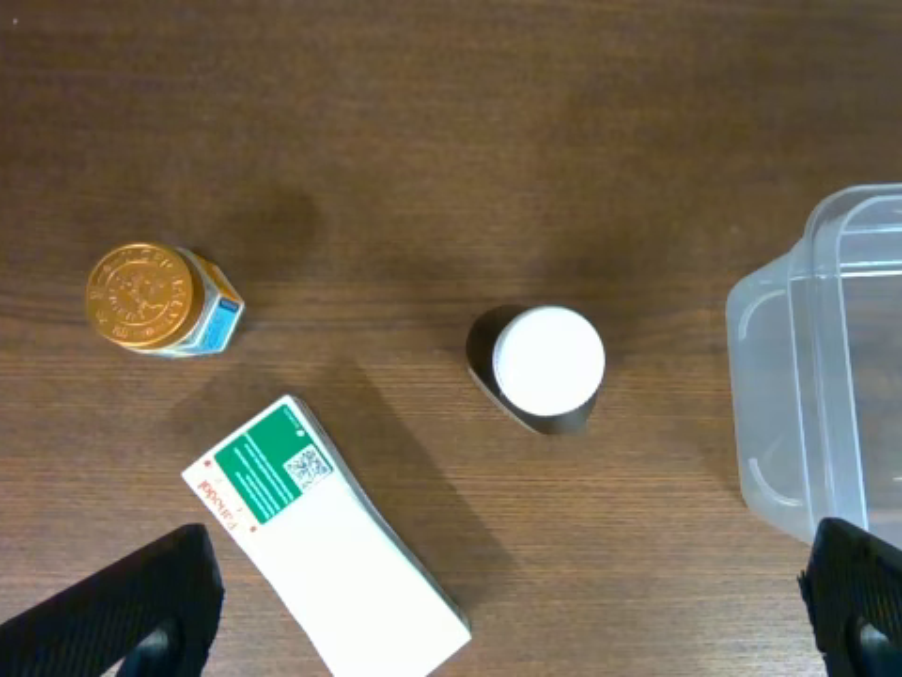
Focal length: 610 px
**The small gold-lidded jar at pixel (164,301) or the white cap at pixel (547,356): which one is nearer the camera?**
The white cap.

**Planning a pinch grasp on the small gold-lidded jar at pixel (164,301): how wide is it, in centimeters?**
3.8 centimeters.

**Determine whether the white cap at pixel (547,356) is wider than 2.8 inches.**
No.

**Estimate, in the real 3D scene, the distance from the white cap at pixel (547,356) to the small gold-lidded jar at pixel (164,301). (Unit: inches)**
5.8 inches.

